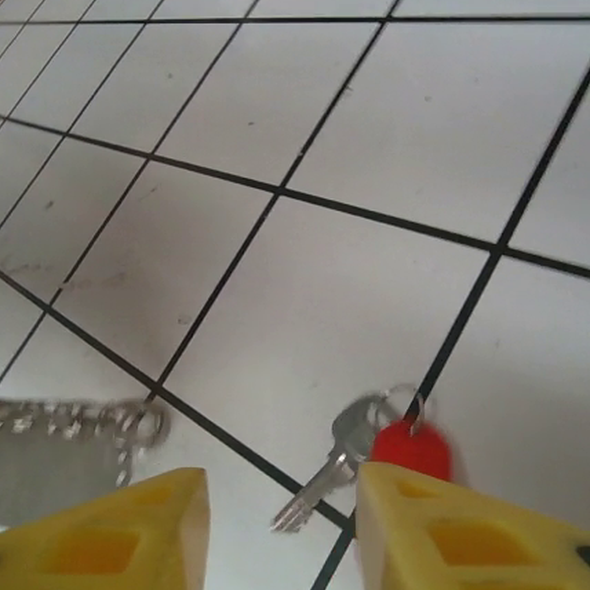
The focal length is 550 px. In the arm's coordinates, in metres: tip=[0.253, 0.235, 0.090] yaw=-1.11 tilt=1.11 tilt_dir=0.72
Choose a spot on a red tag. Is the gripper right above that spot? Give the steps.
Red tag: pixel (422, 452)
Where the gripper would land: (413, 554)
Error right in the picture: about 0.009 m
Error up in the picture: about 0.026 m
Picture right, in the arm's axes = (cos(yaw), sin(yaw)) = (cos(-1.11), sin(-1.11)) = (0.445, -0.896)
Picture up, in the arm's axes = (-sin(yaw), cos(yaw)) = (0.896, 0.445)
Move = error right * picture right + error up * picture up = 0.009 * (0.445, -0.896) + 0.026 * (0.896, 0.445) = (0.027, 0.004) m
Target = tip + move = (0.253, 0.235) + (0.027, 0.004) = (0.280, 0.239) m
Length of the move = sqrt(0.027^2 + 0.004^2) = 0.027 m
Lined up (within 0.02 m)? 0.027 >= 0.02, so no
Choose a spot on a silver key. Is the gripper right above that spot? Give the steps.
Silver key: pixel (354, 432)
Where the gripper would land: (413, 554)
Error right in the picture: about -0.013 m
Error up in the picture: about 0.038 m
Picture right, in the arm's axes = (cos(yaw), sin(yaw)) = (cos(-1.11), sin(-1.11)) = (0.445, -0.896)
Picture up, in the arm's axes = (-sin(yaw), cos(yaw)) = (0.896, 0.445)
Move = error right * picture right + error up * picture up = -0.013 * (0.445, -0.896) + 0.038 * (0.896, 0.445) = (0.028, 0.029) m
Target = tip + move = (0.253, 0.235) + (0.028, 0.029) = (0.281, 0.264) m
Length of the move = sqrt(0.028^2 + 0.029^2) = 0.040 m
Lined up (within 0.02 m)? 0.040 >= 0.02, so no
